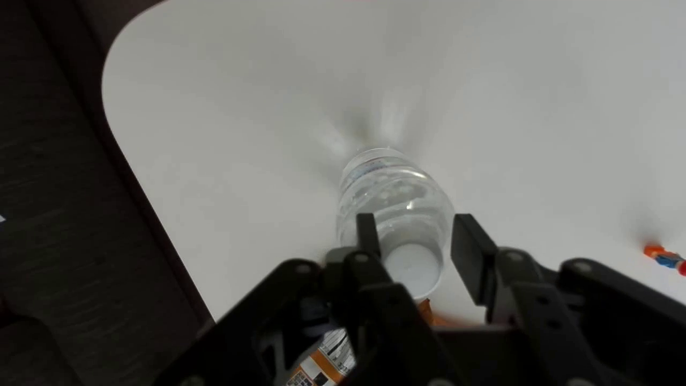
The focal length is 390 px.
Between the toy at pixel (665, 257) and the spot at (136, 219), the greater distance from the camera belongs to the spot at (136, 219).
The distance between the camera and the spot at (276, 100) comes out to 0.333 m.
The distance between the lens and the spot at (360, 29) is 0.317 m.
